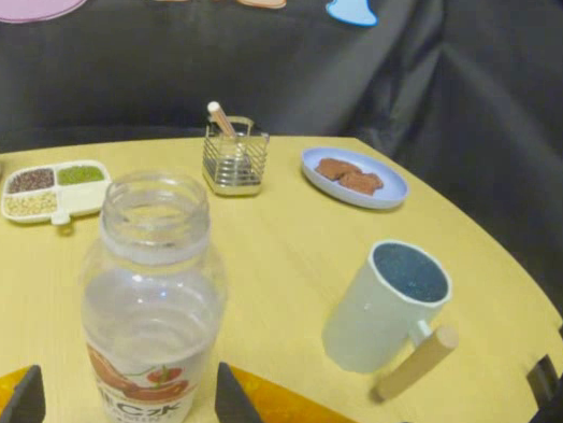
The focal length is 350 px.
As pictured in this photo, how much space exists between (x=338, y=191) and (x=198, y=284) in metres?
0.45

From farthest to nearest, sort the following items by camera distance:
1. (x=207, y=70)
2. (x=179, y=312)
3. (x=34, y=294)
(x=207, y=70) → (x=34, y=294) → (x=179, y=312)

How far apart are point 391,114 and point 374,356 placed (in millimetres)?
947

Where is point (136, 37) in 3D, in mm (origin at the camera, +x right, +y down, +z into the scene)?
(-261, -432, 619)

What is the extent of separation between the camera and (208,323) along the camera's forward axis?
0.13 metres

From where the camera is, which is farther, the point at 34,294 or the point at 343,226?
the point at 343,226

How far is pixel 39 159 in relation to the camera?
1.533ft

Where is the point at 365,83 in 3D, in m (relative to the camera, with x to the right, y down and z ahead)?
(0.278, -0.413, 0.953)

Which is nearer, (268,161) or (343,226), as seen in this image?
(343,226)

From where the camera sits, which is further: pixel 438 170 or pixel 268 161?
pixel 438 170

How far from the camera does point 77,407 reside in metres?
0.18

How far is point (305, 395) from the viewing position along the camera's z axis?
0.25 meters

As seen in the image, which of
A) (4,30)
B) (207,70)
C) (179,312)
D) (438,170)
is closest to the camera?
(179,312)

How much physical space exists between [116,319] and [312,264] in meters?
0.31

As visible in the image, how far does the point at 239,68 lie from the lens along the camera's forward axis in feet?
2.53

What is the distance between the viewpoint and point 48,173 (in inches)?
15.65

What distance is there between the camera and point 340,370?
27.8 cm

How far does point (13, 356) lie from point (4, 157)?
17.62 inches

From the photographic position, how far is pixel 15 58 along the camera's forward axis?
0.50m

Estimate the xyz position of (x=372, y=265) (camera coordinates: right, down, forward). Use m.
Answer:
(0.070, 0.043, 0.257)

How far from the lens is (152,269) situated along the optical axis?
0.11 m

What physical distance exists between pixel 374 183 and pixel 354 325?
39.4 centimetres
